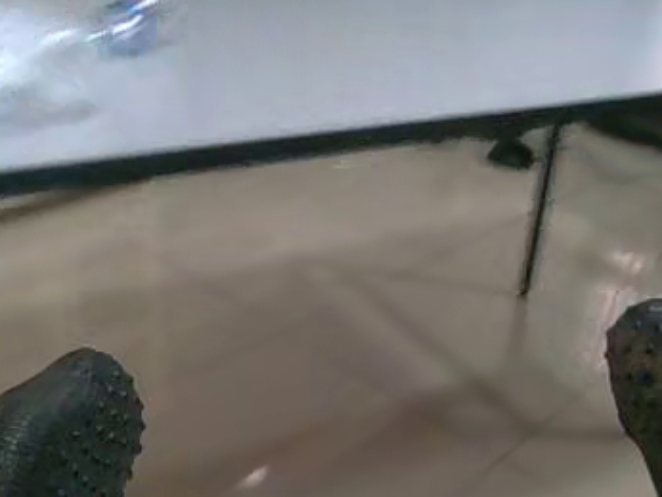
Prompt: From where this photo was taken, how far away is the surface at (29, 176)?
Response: 54.1 cm

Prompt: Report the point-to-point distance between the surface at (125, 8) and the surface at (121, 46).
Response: 3.8 cm

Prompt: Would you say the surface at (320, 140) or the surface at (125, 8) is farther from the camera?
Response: the surface at (125, 8)

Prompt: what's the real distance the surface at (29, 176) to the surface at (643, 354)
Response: 51.5 cm

